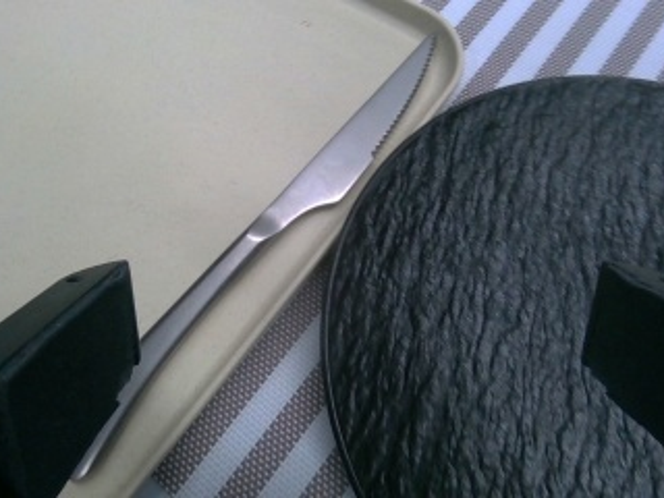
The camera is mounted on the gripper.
range to the plate at pixel (523, 291) ... 16.4 cm
far object the point at (94, 320) vs the knife at pixel (314, 191) ... the knife at pixel (314, 191)
the point at (401, 287) depth value ... 16.0 cm
the point at (590, 235) z distance from camera ... 17.1 cm
the point at (237, 169) depth estimate ... 19.8 cm
the plate at pixel (523, 291) / the knife at pixel (314, 191) distance ... 9.0 cm
